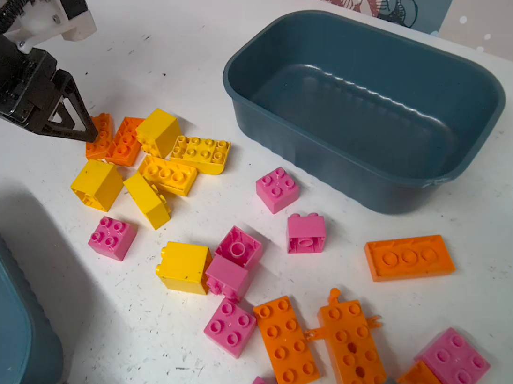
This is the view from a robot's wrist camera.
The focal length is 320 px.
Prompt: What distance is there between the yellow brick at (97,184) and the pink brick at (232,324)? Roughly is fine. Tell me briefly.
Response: 8 inches or so.

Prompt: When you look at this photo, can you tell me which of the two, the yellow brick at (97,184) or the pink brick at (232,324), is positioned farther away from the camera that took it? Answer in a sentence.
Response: That's the yellow brick.

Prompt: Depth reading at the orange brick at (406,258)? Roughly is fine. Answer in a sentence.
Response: I'd say 11 inches.

